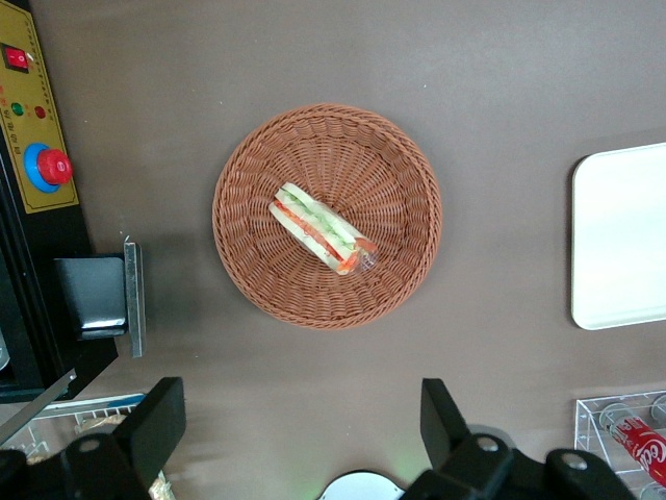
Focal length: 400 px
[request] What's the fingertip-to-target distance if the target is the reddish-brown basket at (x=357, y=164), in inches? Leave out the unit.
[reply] 16.3
